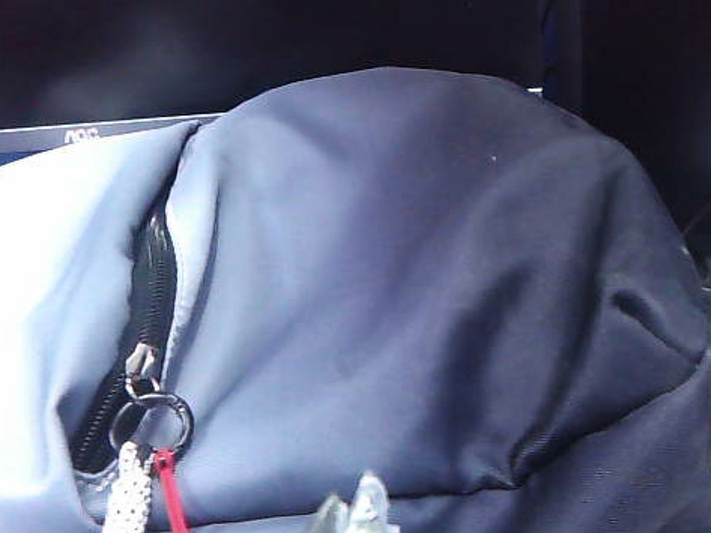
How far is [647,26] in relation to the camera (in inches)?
14.16

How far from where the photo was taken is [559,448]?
0.659 feet

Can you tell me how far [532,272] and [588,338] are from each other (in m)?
0.028

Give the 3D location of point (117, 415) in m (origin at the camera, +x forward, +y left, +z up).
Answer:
(0.208, 0.069, -0.043)

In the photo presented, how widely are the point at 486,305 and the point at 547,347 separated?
2.4 cm

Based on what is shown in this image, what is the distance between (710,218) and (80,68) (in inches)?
16.41

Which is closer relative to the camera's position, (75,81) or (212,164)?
(212,164)

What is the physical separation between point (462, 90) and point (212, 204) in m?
0.127

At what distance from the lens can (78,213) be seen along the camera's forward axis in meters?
0.291

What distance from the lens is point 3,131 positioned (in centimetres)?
49.2

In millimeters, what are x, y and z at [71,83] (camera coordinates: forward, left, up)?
(471, 189, 123)

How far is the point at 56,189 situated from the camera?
321 millimetres

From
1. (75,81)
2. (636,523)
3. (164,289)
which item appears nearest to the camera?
(636,523)

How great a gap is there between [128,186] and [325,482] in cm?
15.6

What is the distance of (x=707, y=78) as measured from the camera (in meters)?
0.366

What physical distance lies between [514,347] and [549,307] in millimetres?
18

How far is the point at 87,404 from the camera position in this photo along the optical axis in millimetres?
207

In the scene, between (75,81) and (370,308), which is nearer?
(370,308)

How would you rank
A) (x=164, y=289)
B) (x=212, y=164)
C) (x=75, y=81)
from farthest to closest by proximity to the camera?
(x=75, y=81)
(x=212, y=164)
(x=164, y=289)

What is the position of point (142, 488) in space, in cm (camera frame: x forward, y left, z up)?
(19.4, 5.7, -6.0)

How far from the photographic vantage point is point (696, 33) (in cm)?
35.2

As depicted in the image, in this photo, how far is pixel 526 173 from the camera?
24.8cm

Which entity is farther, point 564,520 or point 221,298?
point 221,298
